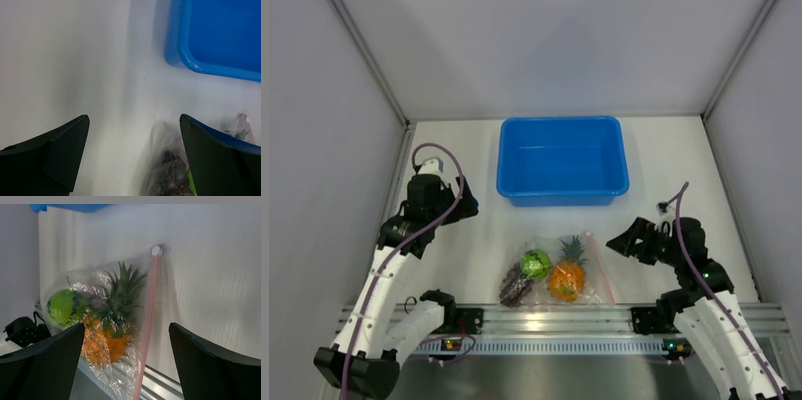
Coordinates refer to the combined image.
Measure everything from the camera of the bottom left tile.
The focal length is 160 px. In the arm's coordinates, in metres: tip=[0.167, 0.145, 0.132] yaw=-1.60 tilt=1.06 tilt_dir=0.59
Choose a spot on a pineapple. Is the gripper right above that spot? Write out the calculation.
Pineapple: at (107, 334)
Going straight down, the gripper lands at: (187, 312)
Gap right in the image ~ -0.097 m
Gap up in the image ~ -0.039 m
Image right, in the arm's axes = (cos(yaw), sin(yaw)) = (cos(-1.60), sin(-1.60)) = (-0.029, -1.000)
Image up, in the arm's axes = (-sin(yaw), cos(yaw)) = (1.000, -0.029)
Move = gap right * image right + gap up * image up = -0.097 * (-0.029, -1.000) + (-0.039) * (1.000, -0.029) = (-0.036, 0.098) m
New position = tip + move = (0.167, 0.145) + (-0.036, 0.098) = (0.131, 0.243) m
Distance to move = sqrt((-0.036)**2 + 0.098**2) = 0.104 m
Lined up (within 0.02 m)? 0.104 >= 0.02, so no
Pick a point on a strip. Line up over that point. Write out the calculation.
Strip: at (148, 310)
Going straight down, the gripper lands at: (187, 312)
Gap right in the image ~ -0.072 m
Gap up in the image ~ -0.003 m
Image right, in the arm's axes = (cos(yaw), sin(yaw)) = (cos(-1.60), sin(-1.60)) = (-0.029, -1.000)
Image up, in the arm's axes = (-sin(yaw), cos(yaw)) = (1.000, -0.029)
Move = gap right * image right + gap up * image up = -0.072 * (-0.029, -1.000) + (-0.003) * (1.000, -0.029) = (-0.001, 0.072) m
New position = tip + move = (0.167, 0.145) + (-0.001, 0.072) = (0.166, 0.217) m
Distance to move = sqrt((-0.001)**2 + 0.072**2) = 0.072 m
Lined up before the move (within 0.02 m)? 0.072 >= 0.02, so no
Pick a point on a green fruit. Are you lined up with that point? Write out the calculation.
Green fruit: at (63, 305)
Going straight down, the gripper lands at: (187, 312)
Gap right in the image ~ -0.183 m
Gap up in the image ~ 0.002 m
Image right, in the arm's axes = (cos(yaw), sin(yaw)) = (cos(-1.60), sin(-1.60)) = (-0.029, -1.000)
Image up, in the arm's axes = (-sin(yaw), cos(yaw)) = (1.000, -0.029)
Move = gap right * image right + gap up * image up = -0.183 * (-0.029, -1.000) + 0.002 * (1.000, -0.029) = (0.007, 0.183) m
New position = tip + move = (0.167, 0.145) + (0.007, 0.183) = (0.174, 0.328) m
Distance to move = sqrt(0.007**2 + 0.183**2) = 0.183 m
Lined up (within 0.02 m)? 0.183 >= 0.02, so no
